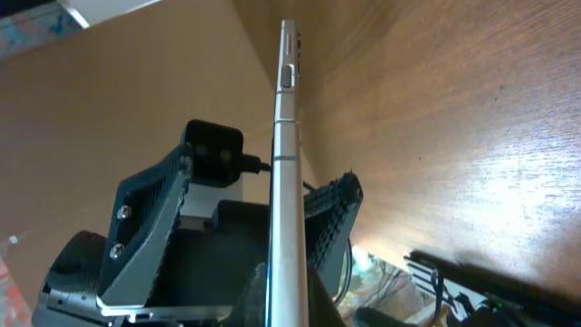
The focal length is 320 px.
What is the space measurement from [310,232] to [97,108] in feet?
2.598

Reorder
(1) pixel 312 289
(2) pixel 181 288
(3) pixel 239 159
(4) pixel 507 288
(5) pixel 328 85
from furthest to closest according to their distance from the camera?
1. (5) pixel 328 85
2. (4) pixel 507 288
3. (3) pixel 239 159
4. (2) pixel 181 288
5. (1) pixel 312 289

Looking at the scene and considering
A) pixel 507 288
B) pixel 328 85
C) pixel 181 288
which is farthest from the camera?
pixel 328 85

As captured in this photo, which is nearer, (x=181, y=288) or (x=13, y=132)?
(x=181, y=288)

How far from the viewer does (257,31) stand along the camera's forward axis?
785mm

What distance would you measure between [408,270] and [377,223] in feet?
0.333

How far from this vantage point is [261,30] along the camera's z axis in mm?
757

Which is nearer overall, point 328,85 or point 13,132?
point 328,85

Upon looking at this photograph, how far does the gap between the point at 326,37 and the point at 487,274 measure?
1.283 feet

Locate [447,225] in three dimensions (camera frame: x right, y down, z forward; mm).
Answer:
(205, 81, 413)

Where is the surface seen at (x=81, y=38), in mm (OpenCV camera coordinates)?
(-519, -310, 782)

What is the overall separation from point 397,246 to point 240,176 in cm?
44.3

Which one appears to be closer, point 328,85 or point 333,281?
point 333,281

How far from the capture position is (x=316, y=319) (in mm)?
63

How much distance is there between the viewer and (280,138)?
9.5 centimetres

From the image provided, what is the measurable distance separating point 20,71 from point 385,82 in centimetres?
85.6

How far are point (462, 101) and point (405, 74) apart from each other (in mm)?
78

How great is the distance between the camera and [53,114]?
769 mm

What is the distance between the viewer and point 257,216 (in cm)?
21.3

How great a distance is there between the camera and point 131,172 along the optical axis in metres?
0.800

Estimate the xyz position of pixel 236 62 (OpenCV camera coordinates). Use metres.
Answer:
(-0.146, -0.272, 0.853)

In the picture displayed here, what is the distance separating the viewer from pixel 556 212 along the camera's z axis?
0.856ft

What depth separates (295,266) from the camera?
6.8 centimetres
